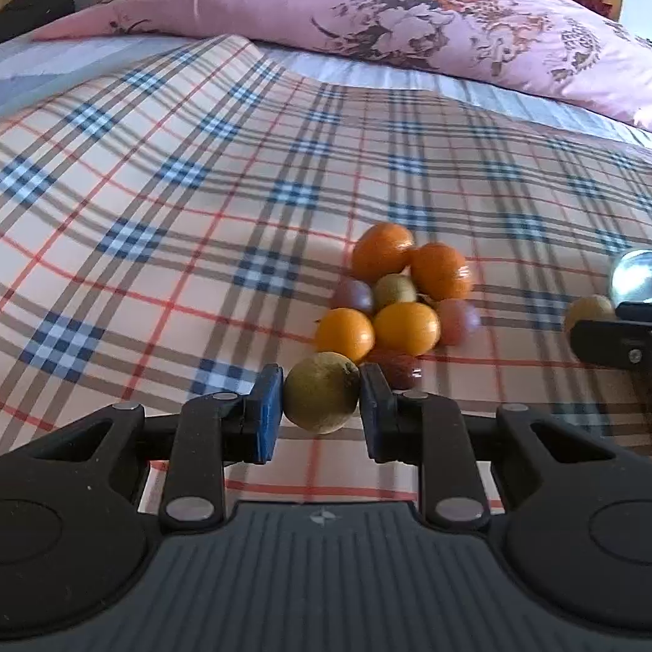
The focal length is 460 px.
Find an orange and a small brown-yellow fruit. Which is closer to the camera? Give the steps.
Orange: at (385, 248), depth ≈ 29.1 cm
Small brown-yellow fruit: at (320, 385), depth ≈ 13.8 cm
Depths: 13.8 < 29.1
Answer: small brown-yellow fruit
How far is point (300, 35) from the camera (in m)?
0.76
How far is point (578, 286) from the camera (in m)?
0.32
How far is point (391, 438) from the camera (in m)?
0.10
